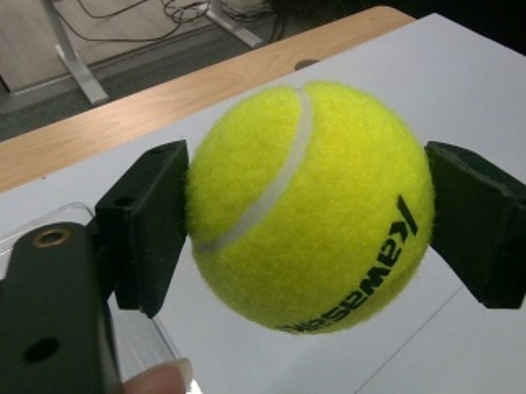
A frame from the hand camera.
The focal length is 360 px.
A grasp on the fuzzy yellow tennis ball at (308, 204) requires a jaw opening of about 6 cm.
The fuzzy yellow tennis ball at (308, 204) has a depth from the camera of 8 cm.
